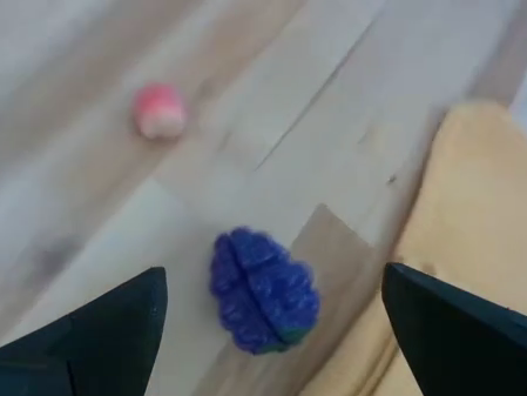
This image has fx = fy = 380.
Input: check: width of the small pink wrinkled toy fruit < 60 mm? (yes/no)
Output: yes
Input: The small pink wrinkled toy fruit — depth?
Output: 187 mm
